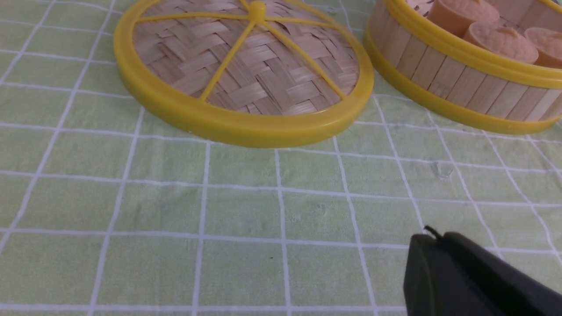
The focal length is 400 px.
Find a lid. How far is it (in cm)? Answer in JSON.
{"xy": [250, 55], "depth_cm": 30.2}
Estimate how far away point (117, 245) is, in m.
0.21
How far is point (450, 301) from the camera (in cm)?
8.4
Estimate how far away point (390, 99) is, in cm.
35.8
